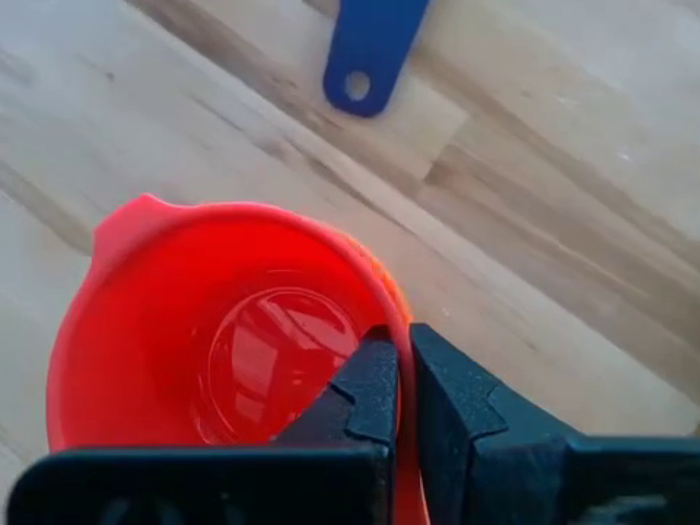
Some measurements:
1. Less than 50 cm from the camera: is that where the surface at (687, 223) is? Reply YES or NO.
YES
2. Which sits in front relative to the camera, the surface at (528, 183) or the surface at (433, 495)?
surface at (433, 495)
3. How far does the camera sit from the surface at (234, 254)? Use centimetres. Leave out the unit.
13.4
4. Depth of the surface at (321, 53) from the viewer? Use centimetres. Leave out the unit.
20.3
